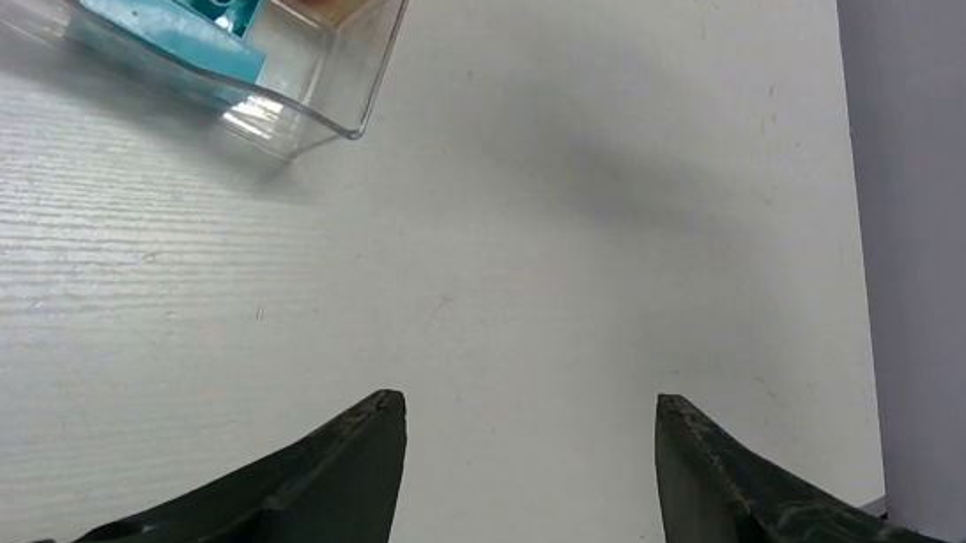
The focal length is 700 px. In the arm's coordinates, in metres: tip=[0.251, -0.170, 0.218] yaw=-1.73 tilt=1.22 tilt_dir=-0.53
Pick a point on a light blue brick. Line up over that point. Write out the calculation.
Light blue brick: pixel (177, 32)
Going straight down, the gripper lands at: (205, 431)
Error right in the image ≈ -0.037 m
Error up in the image ≈ 0.150 m
Image right, in the arm's axes = (cos(yaw), sin(yaw)) = (cos(-1.73), sin(-1.73)) = (-0.159, -0.987)
Image up, in the arm's axes = (-sin(yaw), cos(yaw)) = (0.987, -0.159)
Move = error right × image right + error up × image up = -0.037 × (-0.159, -0.987) + 0.150 × (0.987, -0.159) = (0.154, 0.013) m
New position = tip + move = (0.251, -0.170) + (0.154, 0.013) = (0.405, -0.157) m
Distance to move = √(0.154² + 0.013²) = 0.155 m
Lined up to begin with (within 0.02 m)? 0.155 ≥ 0.02, so no
